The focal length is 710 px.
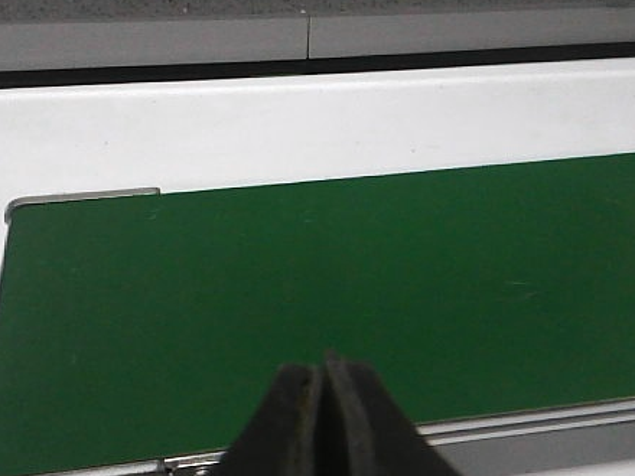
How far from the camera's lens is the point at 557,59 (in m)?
0.584

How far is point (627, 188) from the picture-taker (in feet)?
1.299

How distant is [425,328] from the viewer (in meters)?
0.333

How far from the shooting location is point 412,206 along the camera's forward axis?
1.258ft

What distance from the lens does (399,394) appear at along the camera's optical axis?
31.2cm

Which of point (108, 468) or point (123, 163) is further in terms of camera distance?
point (123, 163)

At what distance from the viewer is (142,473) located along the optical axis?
286 mm

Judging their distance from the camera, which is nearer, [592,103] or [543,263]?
[543,263]

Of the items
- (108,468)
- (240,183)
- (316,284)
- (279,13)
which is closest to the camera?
(108,468)

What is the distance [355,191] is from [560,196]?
0.370 feet

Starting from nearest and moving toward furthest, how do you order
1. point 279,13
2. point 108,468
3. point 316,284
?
point 108,468
point 316,284
point 279,13

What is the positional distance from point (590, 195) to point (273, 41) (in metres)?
0.269

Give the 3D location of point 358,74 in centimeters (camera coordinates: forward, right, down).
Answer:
(56.7, 3.3, -13.1)

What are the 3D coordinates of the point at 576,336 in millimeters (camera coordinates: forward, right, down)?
(332, 121, 46)

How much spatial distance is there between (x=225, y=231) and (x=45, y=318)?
9.7 cm

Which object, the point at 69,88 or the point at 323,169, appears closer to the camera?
the point at 323,169

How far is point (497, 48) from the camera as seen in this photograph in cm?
57.5

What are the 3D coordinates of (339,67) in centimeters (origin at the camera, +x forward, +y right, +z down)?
(56.8, 1.8, -13.7)

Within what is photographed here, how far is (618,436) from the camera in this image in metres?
0.350

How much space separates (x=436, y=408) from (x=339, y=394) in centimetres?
21.9

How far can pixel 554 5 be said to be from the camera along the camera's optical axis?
0.536m

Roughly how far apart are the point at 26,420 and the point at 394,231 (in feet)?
0.643

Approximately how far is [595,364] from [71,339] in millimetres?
239
